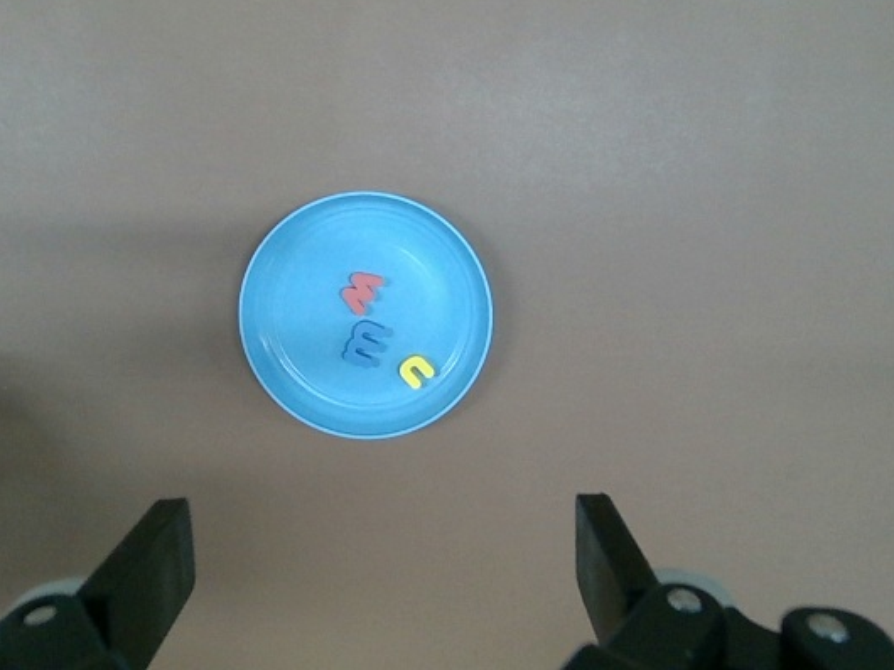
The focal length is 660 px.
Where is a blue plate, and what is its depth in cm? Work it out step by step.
Position in the image: (366, 302)
Opposite edges: (240, 315), (491, 315)
Size in the image = 491 - 240 = 251 px
Actual size ≈ 19.8 cm
Depth = focal length × actual size / size in the image = 660 × 19.8 / 251 = 52.1 cm
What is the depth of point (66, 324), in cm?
53.7
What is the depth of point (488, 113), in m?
0.512
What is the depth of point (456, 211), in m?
0.522
